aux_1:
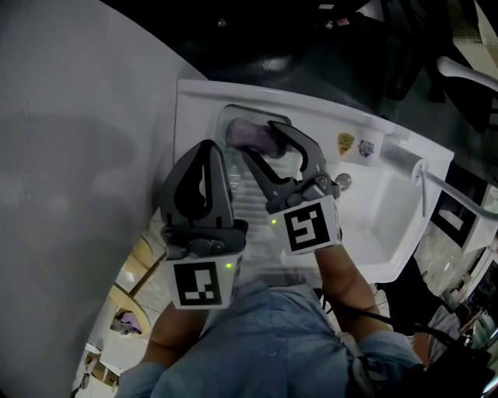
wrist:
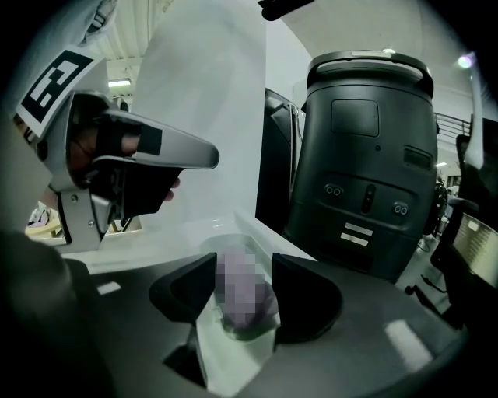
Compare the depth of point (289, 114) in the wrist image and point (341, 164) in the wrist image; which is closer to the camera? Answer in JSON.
{"value": "point (341, 164) in the wrist image"}
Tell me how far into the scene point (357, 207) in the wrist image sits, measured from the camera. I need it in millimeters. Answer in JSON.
{"value_mm": 288}
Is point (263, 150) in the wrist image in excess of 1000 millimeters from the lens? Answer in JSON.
{"value": false}
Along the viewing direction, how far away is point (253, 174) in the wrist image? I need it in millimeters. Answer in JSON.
{"value_mm": 254}
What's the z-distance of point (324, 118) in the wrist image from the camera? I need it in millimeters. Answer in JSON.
{"value_mm": 319}
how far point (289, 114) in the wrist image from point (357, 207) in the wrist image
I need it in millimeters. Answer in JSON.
{"value_mm": 655}
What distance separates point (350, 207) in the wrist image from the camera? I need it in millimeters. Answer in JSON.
{"value_mm": 304}
